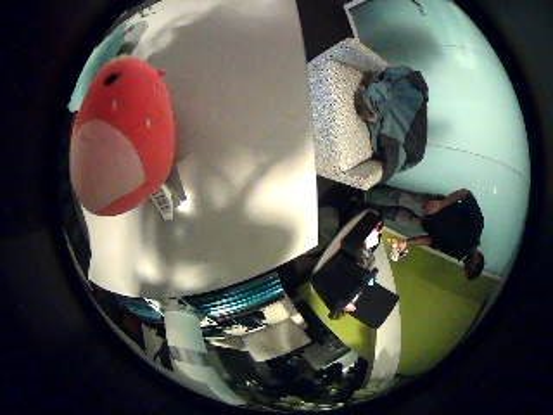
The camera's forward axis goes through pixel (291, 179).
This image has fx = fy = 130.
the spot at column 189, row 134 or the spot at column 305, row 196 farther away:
The spot at column 305, row 196.
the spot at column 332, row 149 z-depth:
73.7cm.
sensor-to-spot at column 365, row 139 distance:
79.0cm.
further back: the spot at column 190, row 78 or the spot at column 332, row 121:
The spot at column 332, row 121.
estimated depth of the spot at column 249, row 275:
18.0cm.
